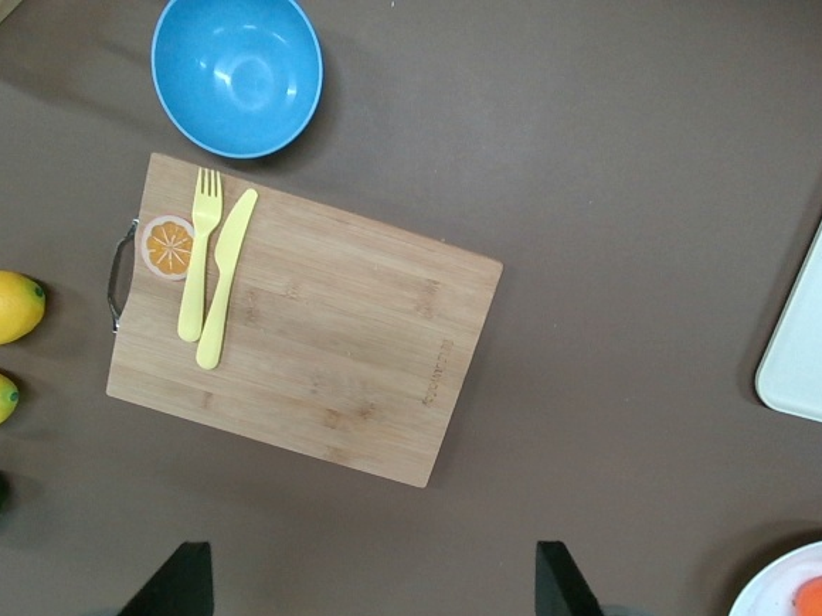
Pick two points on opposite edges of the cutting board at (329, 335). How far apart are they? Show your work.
True size ≈ 32.4 cm
Opposite edges: (133, 273), (463, 378)
Apparent size = √((463 − 133)² + (378 − 273)²) = 346 px
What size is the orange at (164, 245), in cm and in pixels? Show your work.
True size ≈ 5.6 cm
Opposite edges: (160, 275), (170, 215)
Apparent size = √((170 − 160)² + (275 − 215)²) = 61 px
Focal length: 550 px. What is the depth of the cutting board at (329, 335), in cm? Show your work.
Depth = focal length × true size ÷ apparent size = 550 × 32.4 ÷ 346 = 51.5 cm
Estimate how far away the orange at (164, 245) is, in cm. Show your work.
Depth = focal length × true size ÷ apparent size = 550 × 5.6 ÷ 61 = 50.5 cm
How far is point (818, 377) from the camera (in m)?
0.537
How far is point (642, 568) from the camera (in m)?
0.592
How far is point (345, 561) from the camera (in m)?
0.591
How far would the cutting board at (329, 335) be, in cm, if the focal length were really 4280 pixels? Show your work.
Depth = focal length × true size ÷ apparent size = 4280 × 32.4 ÷ 346 = 400.8 cm
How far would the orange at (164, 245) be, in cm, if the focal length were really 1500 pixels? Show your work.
Depth = focal length × true size ÷ apparent size = 1500 × 5.6 ÷ 61 = 137.7 cm
